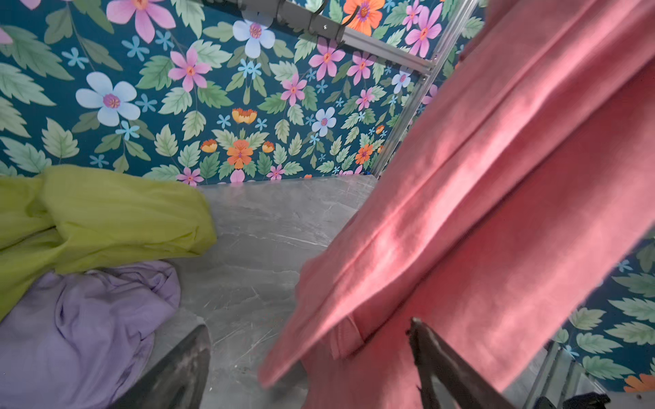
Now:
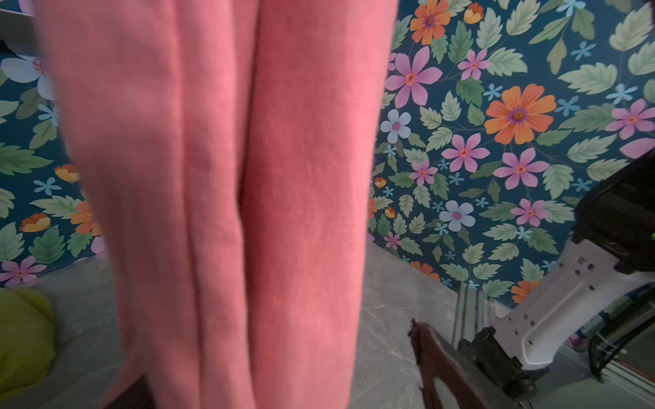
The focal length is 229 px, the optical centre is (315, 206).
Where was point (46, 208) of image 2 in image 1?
[218, 137]
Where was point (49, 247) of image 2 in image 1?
[209, 166]
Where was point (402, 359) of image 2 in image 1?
hidden
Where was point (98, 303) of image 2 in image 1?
[233, 219]
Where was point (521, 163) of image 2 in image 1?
out of view
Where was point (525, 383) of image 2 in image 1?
out of view
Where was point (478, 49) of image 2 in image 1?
out of view
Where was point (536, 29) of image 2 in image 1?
out of view
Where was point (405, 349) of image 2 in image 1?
hidden
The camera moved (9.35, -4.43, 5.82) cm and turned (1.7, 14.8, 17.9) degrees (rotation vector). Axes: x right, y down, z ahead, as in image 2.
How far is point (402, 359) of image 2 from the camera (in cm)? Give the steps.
Match in image 1: hidden, so can't triangulate
Depth ≈ 46.5 cm
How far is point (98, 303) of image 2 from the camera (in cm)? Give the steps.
Match in image 1: (233, 219)
Lens distortion: small
Corrected for the turn = (233, 219) rotated by (-1.7, -14.8, -17.9) degrees = (169, 266)
Parallax in x = 169 − 98 = 71 px
Pixels from centre = 169 − 315 = -146 px
Depth = (focal length × move right − pixels from centre × move ahead) / parallax = (229 × 9.35 − (-146) × 5.82) / 71 = (2141.15 − (-849.72)) / 71 = 2990.87 / 71 = 42.1 cm
